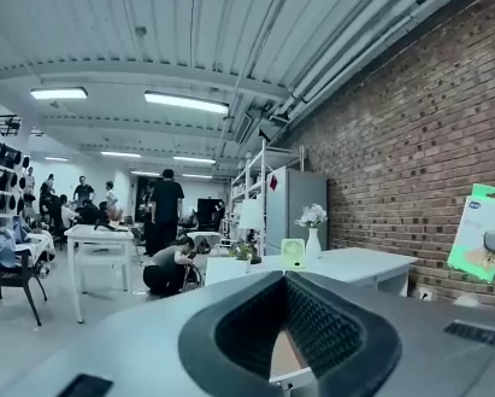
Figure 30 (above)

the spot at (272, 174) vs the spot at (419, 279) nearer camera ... The spot at (419, 279).
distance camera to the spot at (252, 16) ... 1.28 meters.
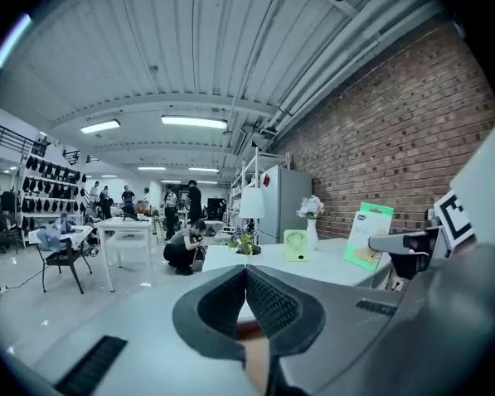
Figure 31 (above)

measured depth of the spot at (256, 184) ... 1.87 meters.
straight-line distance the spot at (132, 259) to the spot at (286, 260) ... 2.47 meters.
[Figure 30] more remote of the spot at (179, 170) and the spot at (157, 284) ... The spot at (179, 170).
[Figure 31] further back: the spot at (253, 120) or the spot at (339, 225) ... The spot at (253, 120).
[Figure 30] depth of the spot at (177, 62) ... 1.94 meters.
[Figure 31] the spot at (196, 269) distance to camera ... 1.59 meters.
